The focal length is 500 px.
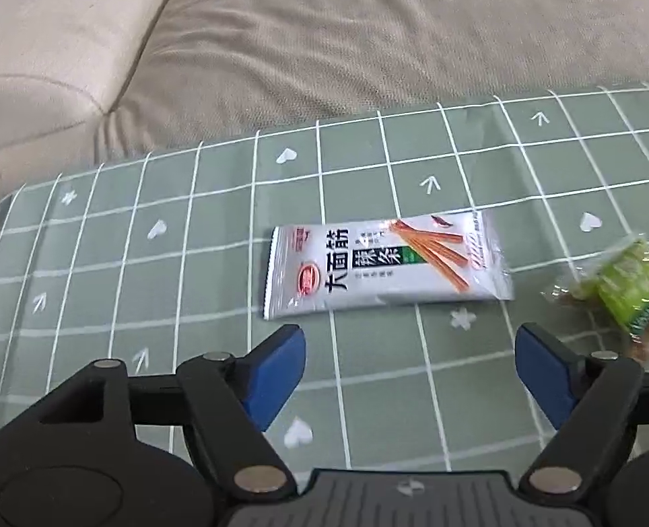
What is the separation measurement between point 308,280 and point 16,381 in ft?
0.70

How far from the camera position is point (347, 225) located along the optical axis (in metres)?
0.30

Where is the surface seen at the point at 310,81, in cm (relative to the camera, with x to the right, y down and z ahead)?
(-1.5, -15.5, 41.2)

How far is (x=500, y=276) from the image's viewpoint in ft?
0.86

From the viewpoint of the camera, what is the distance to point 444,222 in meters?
0.29

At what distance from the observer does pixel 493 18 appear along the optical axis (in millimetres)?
414

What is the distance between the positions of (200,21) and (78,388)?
0.50 metres

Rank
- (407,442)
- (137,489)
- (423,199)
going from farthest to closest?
1. (423,199)
2. (407,442)
3. (137,489)

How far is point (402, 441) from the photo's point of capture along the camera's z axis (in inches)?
9.17

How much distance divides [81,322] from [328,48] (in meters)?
0.31

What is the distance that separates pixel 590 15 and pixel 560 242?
0.29 metres

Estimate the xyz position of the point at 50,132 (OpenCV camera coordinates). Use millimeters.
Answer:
(-296, -128, 462)

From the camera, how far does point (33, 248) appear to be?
1.147ft

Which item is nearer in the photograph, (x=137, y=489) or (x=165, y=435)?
(x=137, y=489)

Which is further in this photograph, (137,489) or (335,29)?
(335,29)

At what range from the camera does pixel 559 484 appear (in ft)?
0.19

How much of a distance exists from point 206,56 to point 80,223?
206 mm

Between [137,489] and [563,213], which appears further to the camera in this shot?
[563,213]

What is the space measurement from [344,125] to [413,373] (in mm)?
197

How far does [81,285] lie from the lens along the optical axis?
1.054 feet

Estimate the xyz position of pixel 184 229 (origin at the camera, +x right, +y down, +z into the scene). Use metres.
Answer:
(-0.096, -0.022, 0.332)

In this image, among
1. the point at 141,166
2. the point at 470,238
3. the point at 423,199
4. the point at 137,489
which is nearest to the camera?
the point at 137,489

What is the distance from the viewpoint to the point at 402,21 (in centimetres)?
42.5
